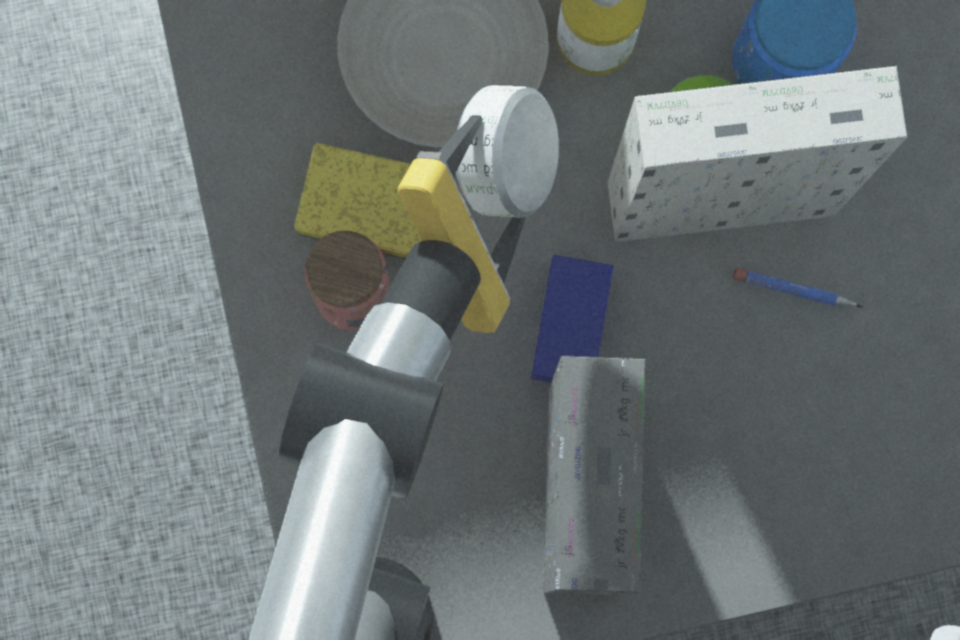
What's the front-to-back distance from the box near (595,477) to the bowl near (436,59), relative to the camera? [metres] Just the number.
0.27
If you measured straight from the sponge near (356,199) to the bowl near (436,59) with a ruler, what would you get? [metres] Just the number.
0.14
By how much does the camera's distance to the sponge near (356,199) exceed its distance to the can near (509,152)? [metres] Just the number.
0.36
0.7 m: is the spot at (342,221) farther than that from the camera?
Yes
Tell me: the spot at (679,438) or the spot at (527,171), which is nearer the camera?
spot at (527,171)
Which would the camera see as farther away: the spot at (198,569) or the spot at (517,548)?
spot at (198,569)
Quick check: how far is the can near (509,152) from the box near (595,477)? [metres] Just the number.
0.26
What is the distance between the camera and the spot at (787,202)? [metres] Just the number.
1.63
